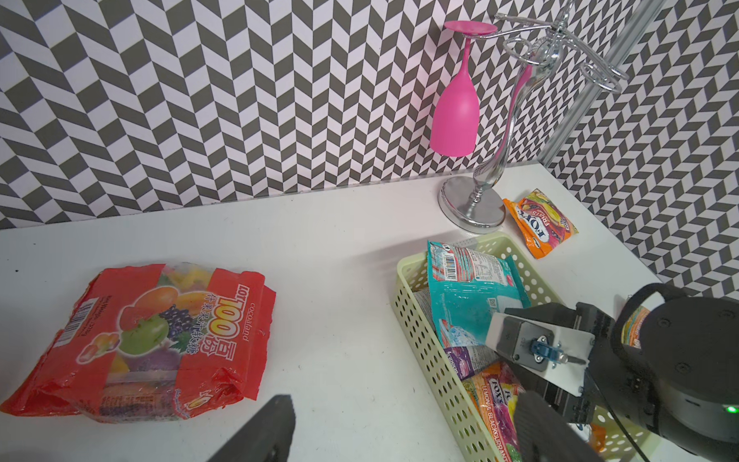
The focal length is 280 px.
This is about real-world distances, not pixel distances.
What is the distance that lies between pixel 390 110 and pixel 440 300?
32.5cm

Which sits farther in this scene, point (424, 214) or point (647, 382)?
point (424, 214)

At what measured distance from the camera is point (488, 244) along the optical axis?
43.6 cm

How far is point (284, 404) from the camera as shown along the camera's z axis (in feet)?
0.289

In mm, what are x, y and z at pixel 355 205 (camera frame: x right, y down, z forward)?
(-24, -45, 547)

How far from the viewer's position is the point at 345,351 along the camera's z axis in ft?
1.181

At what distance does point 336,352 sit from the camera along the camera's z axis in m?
0.358

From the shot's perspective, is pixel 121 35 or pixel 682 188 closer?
pixel 121 35

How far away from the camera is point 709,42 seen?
516mm

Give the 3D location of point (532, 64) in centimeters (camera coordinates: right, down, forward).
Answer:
(24.2, -23.1, 40.3)

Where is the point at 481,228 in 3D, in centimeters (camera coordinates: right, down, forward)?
(23.4, -0.5, 56.1)

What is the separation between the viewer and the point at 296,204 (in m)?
0.520

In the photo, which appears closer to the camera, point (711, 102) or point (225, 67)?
point (225, 67)

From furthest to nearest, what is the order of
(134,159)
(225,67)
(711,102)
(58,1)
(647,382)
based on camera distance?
1. (711,102)
2. (134,159)
3. (225,67)
4. (58,1)
5. (647,382)

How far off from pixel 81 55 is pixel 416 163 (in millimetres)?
503

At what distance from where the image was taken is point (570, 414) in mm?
233

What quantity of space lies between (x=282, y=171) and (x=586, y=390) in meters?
0.488

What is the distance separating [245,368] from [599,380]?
32.1 centimetres

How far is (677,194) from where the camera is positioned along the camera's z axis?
59.0 centimetres

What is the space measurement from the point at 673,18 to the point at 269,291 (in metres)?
0.935

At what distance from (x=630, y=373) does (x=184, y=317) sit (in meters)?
0.403

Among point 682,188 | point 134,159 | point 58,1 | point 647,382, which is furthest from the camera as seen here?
point 682,188

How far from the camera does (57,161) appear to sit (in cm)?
37.3
